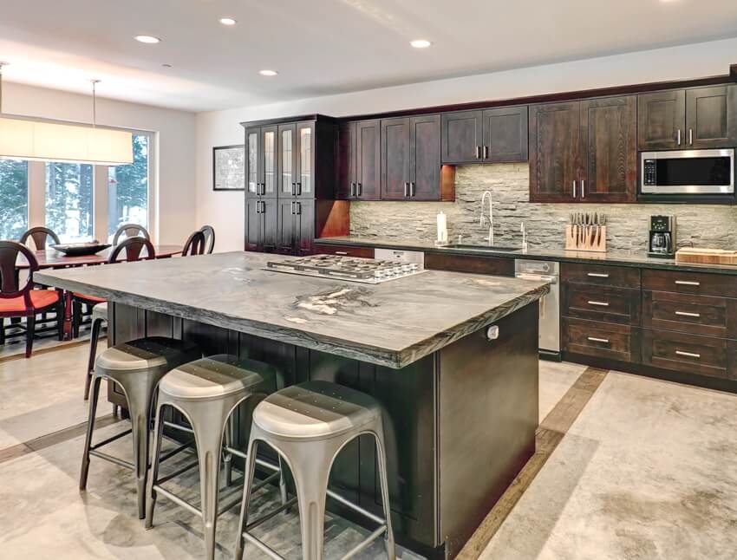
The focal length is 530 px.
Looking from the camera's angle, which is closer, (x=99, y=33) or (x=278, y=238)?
(x=99, y=33)

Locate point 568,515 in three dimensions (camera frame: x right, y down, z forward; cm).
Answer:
(83, 97, 220)

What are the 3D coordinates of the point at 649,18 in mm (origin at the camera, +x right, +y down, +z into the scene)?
(1928, -1791, 3648)

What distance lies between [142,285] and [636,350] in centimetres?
349

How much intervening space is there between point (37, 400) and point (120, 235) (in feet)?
11.1

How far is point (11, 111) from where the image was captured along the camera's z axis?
588 centimetres

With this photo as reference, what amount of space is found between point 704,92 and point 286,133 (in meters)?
3.97

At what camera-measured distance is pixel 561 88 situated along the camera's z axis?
481cm

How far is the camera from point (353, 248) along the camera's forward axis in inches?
215

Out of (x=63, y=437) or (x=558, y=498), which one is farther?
(x=63, y=437)

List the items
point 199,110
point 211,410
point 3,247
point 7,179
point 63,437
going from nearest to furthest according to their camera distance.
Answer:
1. point 211,410
2. point 63,437
3. point 3,247
4. point 7,179
5. point 199,110

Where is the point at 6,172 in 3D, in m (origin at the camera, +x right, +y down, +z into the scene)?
(-4.10, -1.22, 6.03)

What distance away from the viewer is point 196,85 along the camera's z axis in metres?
5.90

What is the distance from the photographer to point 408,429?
189 cm

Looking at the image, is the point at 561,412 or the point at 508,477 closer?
the point at 508,477

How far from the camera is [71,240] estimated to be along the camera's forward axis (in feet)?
21.7

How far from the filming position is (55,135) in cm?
501

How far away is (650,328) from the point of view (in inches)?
156

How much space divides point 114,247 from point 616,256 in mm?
4540

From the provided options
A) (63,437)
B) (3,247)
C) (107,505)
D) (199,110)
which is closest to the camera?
(107,505)

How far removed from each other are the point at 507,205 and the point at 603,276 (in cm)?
133

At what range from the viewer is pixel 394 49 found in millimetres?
4410

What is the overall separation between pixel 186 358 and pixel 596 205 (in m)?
3.76
